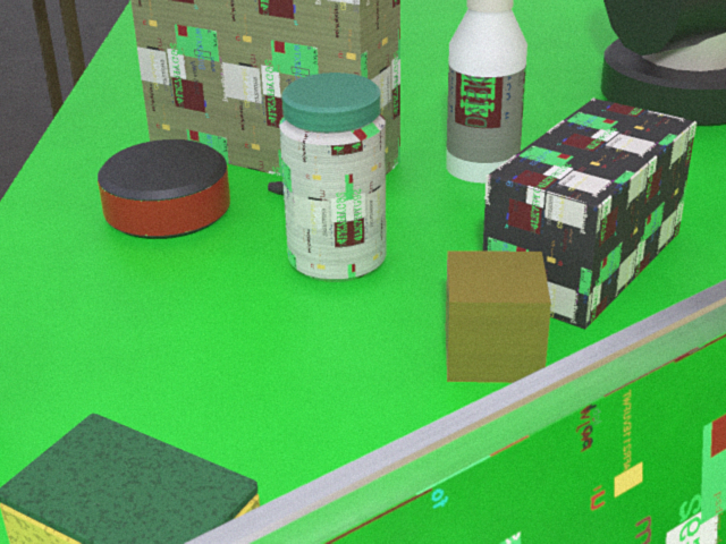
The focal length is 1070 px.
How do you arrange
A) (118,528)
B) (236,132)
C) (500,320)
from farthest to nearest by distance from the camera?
(236,132)
(500,320)
(118,528)

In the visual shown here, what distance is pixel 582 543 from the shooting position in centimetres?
25.6

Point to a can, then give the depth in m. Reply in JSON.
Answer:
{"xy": [163, 188], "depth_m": 0.664}

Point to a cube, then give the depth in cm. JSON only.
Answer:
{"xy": [496, 315], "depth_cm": 52.7}

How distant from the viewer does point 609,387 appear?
0.245 metres

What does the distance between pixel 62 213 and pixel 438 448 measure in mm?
546

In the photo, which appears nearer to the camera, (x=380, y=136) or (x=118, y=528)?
(x=118, y=528)

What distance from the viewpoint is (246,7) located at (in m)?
0.696

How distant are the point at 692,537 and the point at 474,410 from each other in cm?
9.3

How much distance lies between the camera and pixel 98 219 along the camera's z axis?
705 millimetres

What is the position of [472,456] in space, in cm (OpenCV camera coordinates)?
(2.3, 3.9, 22.5)

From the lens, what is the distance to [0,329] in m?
0.597

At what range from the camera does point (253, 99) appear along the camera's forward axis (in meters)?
0.730

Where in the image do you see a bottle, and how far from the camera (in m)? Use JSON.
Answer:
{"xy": [484, 90], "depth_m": 0.702}

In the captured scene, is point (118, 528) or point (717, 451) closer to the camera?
point (717, 451)

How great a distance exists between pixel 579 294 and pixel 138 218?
277 mm

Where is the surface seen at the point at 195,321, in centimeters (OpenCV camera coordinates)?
(-9.5, 2.8, 60.1)

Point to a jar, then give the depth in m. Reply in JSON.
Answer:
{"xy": [334, 176], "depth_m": 0.589}

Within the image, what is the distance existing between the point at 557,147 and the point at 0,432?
33.6cm

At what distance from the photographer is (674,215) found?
65.3cm

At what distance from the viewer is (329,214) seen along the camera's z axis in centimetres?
60.2
